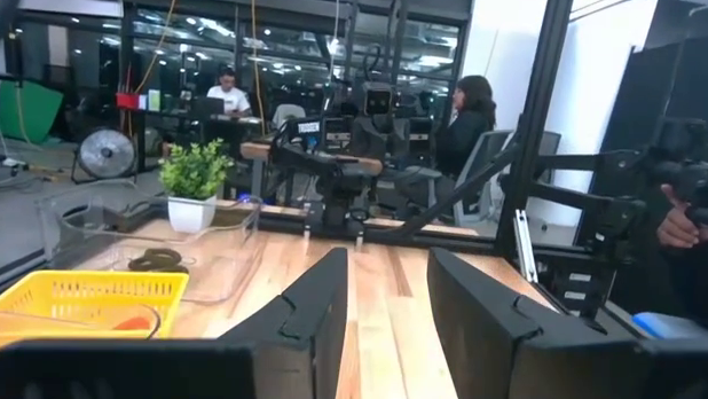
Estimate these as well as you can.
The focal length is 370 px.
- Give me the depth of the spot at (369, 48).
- 3.21 m
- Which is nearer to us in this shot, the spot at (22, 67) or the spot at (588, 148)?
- The spot at (588, 148)
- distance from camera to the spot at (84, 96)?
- 3.76 m
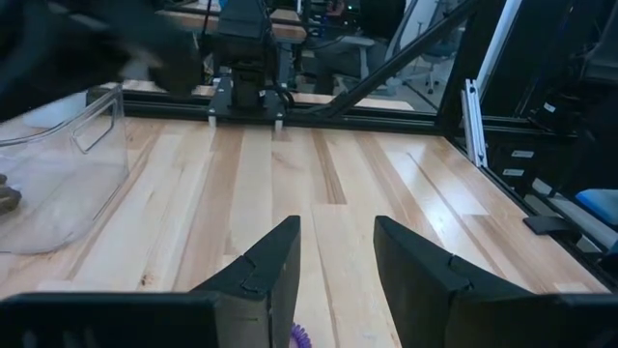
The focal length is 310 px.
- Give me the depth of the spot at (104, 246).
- 0.27 m
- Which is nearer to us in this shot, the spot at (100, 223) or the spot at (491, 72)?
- The spot at (100, 223)
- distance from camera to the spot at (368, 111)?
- 0.59 m
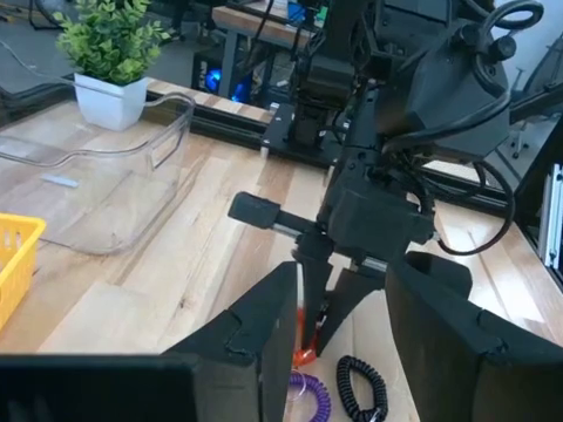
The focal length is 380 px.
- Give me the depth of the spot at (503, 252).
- 0.49 m
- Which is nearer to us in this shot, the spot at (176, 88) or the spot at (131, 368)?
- The spot at (131, 368)
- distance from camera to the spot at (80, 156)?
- 0.29 m
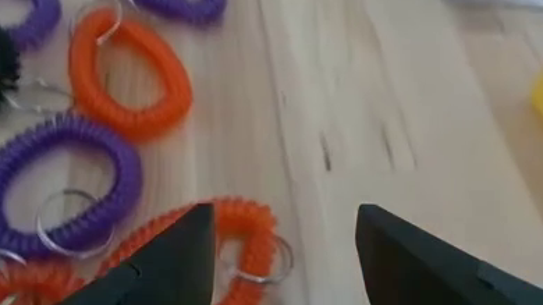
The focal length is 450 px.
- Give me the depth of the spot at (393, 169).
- 0.18 m
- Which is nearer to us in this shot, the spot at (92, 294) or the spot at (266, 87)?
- The spot at (92, 294)
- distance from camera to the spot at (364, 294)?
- 0.15 m
